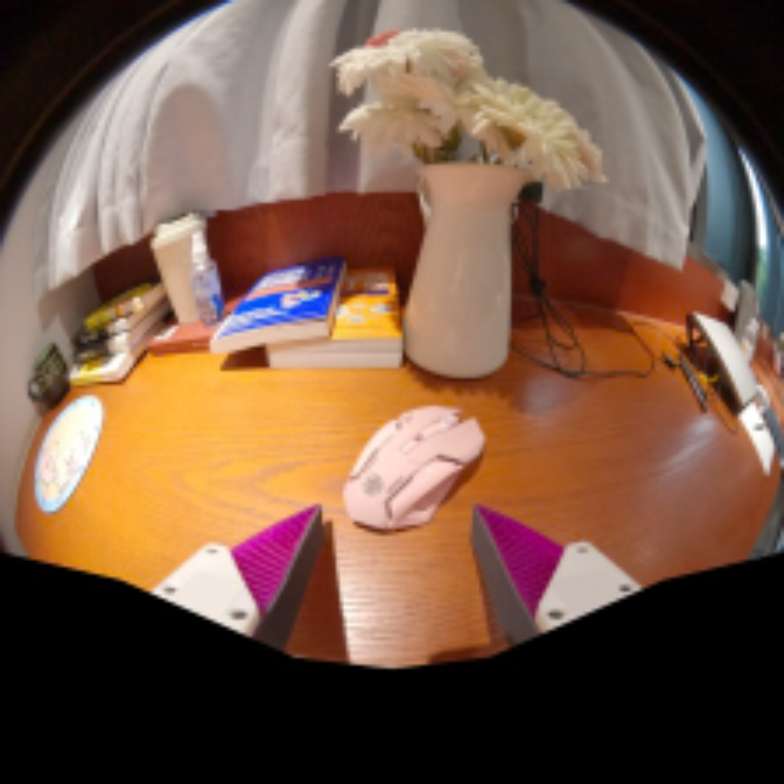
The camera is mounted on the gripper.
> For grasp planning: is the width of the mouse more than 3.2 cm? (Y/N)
Y
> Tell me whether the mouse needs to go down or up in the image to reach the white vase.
Up
